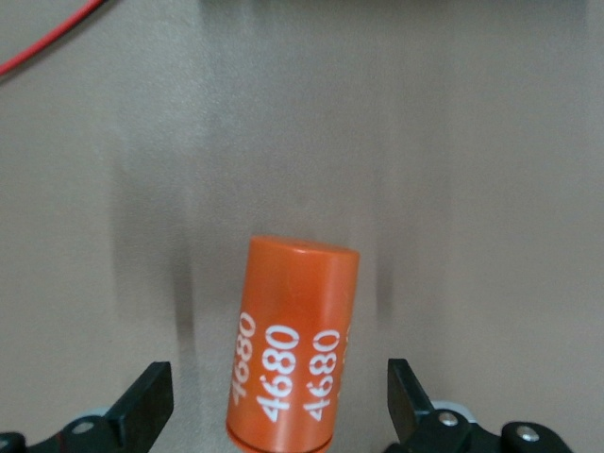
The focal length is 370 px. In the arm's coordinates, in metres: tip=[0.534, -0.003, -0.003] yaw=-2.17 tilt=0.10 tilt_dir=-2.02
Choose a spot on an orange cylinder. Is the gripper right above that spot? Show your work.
Orange cylinder: pixel (293, 348)
Spot straight below the gripper: (281, 368)
Error right in the picture ≈ 0.003 m
Error up in the picture ≈ 0.022 m
Picture right, in the arm's axes = (cos(yaw), sin(yaw)) = (cos(-2.17), sin(-2.17)) = (-0.564, -0.826)
Picture up, in the arm's axes = (-sin(yaw), cos(yaw)) = (0.826, -0.564)
Move = error right × picture right + error up × picture up = 0.003 × (-0.564, -0.826) + 0.022 × (0.826, -0.564) = (0.016, -0.015) m
Target = tip + move = (0.534, -0.003) + (0.016, -0.015) = (0.550, -0.018) m
Length of the move = √(0.016² + (-0.015)²) = 0.022 m
Lined up (within 0.02 m)? 0.022 ≥ 0.02, so no
